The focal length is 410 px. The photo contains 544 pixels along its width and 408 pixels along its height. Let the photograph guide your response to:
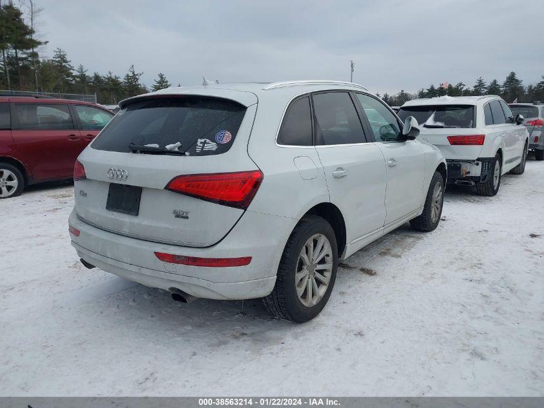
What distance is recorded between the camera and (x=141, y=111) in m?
3.08

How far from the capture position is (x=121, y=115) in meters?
3.26

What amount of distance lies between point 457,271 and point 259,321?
211 cm

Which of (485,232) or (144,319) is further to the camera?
(485,232)

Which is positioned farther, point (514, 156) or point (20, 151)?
point (514, 156)

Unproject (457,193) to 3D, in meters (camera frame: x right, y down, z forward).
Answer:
(3.53, -0.20, 7.77)

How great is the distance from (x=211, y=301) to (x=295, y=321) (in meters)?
0.85

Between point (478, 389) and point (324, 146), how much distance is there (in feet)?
6.18

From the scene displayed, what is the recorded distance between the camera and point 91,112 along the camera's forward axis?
8479 millimetres

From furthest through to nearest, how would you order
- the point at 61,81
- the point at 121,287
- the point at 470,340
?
the point at 61,81 > the point at 121,287 > the point at 470,340

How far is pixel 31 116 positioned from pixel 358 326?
284 inches

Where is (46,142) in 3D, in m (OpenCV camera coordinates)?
(-4.16, -1.14, 7.50)

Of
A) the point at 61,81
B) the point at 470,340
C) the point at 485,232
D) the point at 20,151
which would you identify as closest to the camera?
the point at 470,340

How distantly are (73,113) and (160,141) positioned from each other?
21.2 feet

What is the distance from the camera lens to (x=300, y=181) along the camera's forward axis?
9.06ft

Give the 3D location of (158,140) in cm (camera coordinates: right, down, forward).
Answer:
(-75, -42, 270)

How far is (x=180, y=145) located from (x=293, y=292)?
1240 mm

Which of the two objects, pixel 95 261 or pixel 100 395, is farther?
pixel 95 261

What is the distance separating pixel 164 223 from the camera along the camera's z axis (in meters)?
2.53

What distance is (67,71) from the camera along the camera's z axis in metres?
63.1

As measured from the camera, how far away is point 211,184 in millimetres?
2405

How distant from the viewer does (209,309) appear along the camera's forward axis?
3.30m

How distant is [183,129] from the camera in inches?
106
